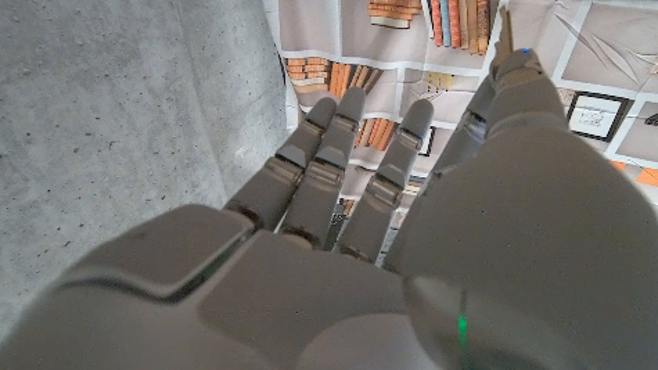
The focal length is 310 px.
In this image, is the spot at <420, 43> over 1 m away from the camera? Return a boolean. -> False
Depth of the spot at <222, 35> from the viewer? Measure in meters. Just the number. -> 0.805
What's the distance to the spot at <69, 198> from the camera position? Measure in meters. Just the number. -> 0.557
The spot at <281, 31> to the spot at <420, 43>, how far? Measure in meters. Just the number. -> 0.338
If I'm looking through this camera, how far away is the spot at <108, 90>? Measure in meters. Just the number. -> 0.580
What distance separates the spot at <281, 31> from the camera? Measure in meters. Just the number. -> 0.773
